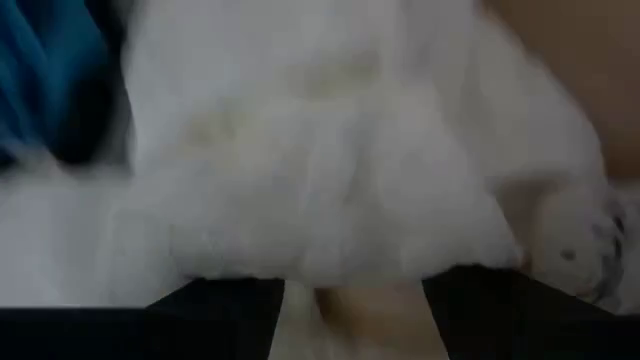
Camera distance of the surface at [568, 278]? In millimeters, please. 90 millimeters
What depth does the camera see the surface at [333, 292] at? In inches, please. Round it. 5 inches
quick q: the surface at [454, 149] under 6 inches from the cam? Yes
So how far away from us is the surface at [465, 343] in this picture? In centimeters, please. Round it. 8 centimeters
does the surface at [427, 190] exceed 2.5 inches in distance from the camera Yes
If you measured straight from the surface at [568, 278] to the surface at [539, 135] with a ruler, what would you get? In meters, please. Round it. 0.04 meters
